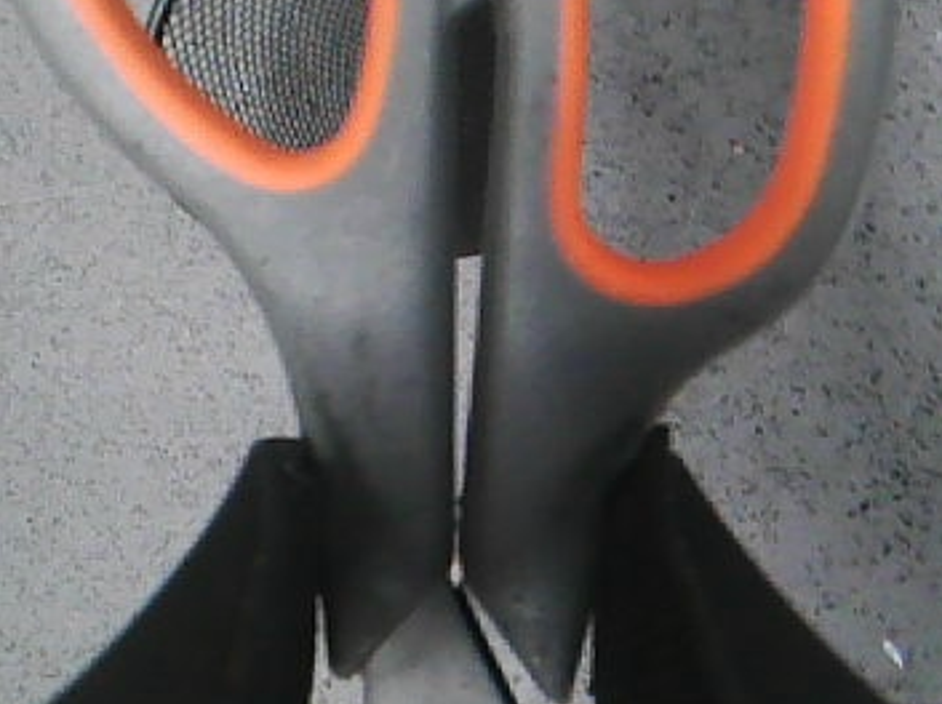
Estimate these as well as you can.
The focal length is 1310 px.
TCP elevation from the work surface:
0.240m
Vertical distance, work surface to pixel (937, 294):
0.000m
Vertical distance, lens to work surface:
0.344m
